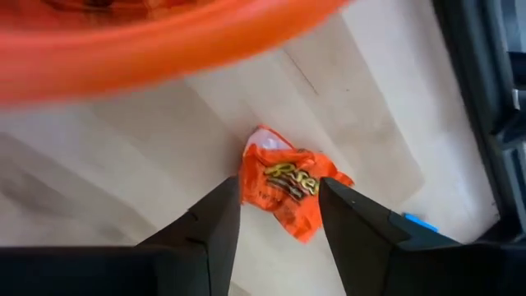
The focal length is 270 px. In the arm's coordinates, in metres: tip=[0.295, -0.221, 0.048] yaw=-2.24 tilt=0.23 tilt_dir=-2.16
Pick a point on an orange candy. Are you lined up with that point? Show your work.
Orange candy: pixel (287, 185)
Going straight down, the gripper lands at: (261, 153)
Offset right in the picture ≈ 0.015 m
Offset up in the picture ≈ -0.021 m
Picture right, in the arm's axes = (cos(yaw), sin(yaw)) = (cos(-2.24), sin(-2.24)) = (-0.620, -0.784)
Picture up, in the arm's axes = (-sin(yaw), cos(yaw)) = (0.784, -0.620)
Move = offset right * picture right + offset up * picture up = 0.015 * (-0.620, -0.784) + (-0.021) * (0.784, -0.620) = (-0.026, 0.001) m
Goal = tip + move = (0.295, -0.221) + (-0.026, 0.001) = (0.269, -0.220) m
Length of the move = sqrt((-0.026)^2 + 0.001^2) = 0.026 m
Lined up (within 0.02 m)? 0.026 >= 0.02, so no
